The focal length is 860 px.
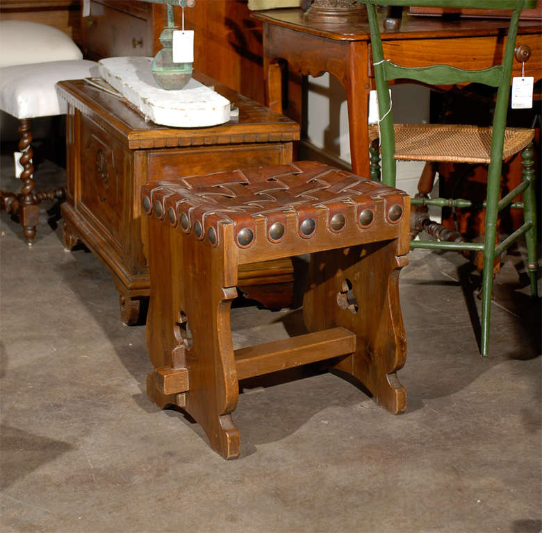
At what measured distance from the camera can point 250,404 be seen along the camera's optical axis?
2229 mm

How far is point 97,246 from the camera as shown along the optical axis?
2.87m

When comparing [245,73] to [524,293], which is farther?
[245,73]

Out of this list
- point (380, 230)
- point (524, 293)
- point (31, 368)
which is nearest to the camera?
point (380, 230)

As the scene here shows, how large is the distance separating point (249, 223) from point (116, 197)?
3.19 feet

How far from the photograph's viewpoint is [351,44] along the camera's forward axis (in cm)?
247

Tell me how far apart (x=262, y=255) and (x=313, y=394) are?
551mm

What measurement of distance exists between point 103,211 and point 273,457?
1.21 metres

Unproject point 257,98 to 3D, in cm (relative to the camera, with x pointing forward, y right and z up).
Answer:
(371, -6, 73)

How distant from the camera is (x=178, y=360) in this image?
82.3 inches

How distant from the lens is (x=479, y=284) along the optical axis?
2.98m

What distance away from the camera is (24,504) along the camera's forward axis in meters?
1.79

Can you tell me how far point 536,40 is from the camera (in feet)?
8.50

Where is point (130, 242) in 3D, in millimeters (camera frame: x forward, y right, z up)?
(2584, -422, 72)

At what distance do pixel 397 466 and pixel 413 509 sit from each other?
165 mm

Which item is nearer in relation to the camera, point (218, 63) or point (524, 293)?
point (524, 293)

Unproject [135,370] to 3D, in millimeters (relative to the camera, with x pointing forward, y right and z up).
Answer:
(2402, -379, -292)

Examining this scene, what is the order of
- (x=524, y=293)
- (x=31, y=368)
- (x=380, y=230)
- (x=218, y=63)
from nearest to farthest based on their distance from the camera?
1. (x=380, y=230)
2. (x=31, y=368)
3. (x=524, y=293)
4. (x=218, y=63)

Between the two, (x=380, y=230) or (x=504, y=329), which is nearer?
(x=380, y=230)

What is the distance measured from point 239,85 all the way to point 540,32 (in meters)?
1.45

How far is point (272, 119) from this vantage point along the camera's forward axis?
261cm

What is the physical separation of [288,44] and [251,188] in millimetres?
945

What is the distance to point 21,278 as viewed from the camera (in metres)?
3.05
